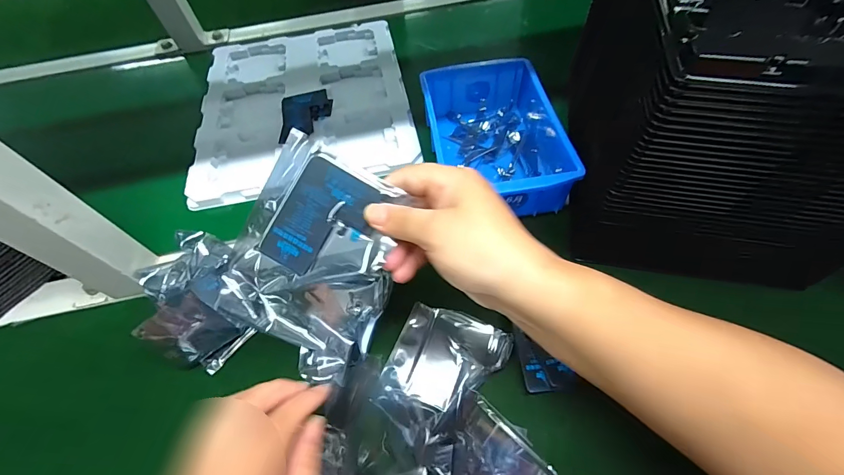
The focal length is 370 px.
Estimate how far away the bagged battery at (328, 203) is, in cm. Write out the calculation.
Opposite edges: (325, 146), (258, 285)
Physical span ≈ 10.1 cm
Apparent span = √((325 - 258)² + (285 - 146)²) = 154 px
Distance = focal length × physical span / apparent span = 370 × 10.1 / 154 = 24.3 cm
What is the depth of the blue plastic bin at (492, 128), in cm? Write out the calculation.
Opposite edges: (432, 147), (574, 147)
Physical span ≈ 15.8 cm
Apparent span = 574 - 432 = 142 px
Distance = focal length × physical span / apparent span = 370 × 15.8 / 142 = 41.2 cm
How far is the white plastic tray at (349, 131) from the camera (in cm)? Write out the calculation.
Opposite edges: (184, 185), (419, 140)
Physical span ≈ 32.8 cm
Apparent span = √((419 - 184)² + (185 - 140)²) = 239 px
Distance = focal length × physical span / apparent span = 370 × 32.8 / 239 = 50.8 cm
